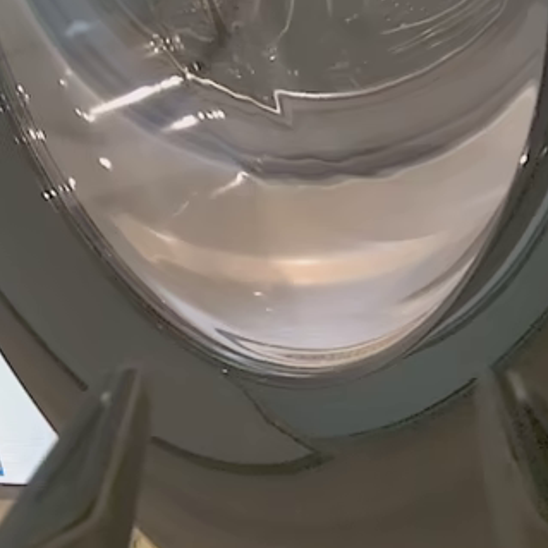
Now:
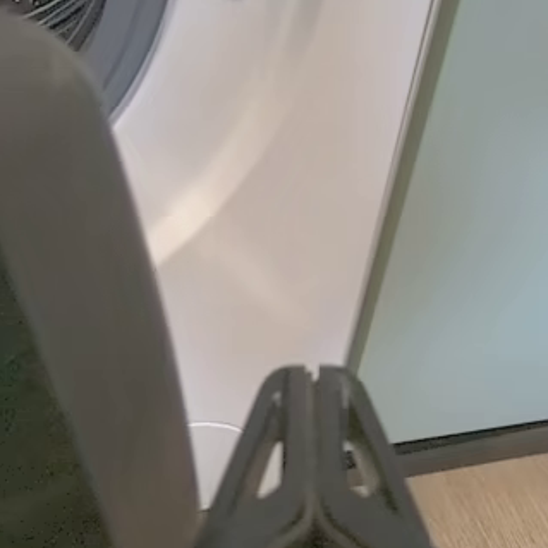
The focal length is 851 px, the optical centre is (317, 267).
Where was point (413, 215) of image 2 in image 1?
out of view
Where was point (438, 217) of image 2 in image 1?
out of view
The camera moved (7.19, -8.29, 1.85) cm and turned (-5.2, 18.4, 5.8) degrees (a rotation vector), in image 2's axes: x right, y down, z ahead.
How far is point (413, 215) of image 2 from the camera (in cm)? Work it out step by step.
Same point in image 1: out of view, so can't triangulate
Depth by eye ≈ 53.8 cm
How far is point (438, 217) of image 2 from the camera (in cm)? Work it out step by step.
Same point in image 1: out of view, so can't triangulate
Depth by eye ≈ 54.7 cm
